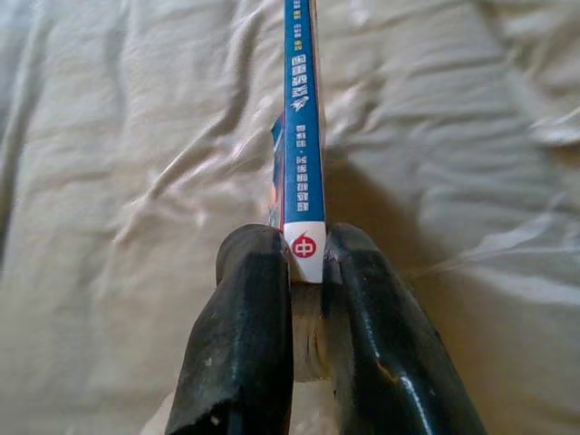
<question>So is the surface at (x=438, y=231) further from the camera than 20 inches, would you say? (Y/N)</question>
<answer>N</answer>
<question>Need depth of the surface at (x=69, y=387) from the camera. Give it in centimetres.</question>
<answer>Approximately 28.4 centimetres.</answer>
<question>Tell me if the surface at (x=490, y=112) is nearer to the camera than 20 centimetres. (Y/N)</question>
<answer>N</answer>
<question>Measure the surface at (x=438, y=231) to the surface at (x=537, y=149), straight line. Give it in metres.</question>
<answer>About 0.096 metres, straight-line.</answer>
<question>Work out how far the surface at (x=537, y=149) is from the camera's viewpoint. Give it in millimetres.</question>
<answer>Approximately 264 millimetres.</answer>
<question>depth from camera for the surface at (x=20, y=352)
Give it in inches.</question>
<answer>The surface at (x=20, y=352) sits about 11.9 inches away.</answer>
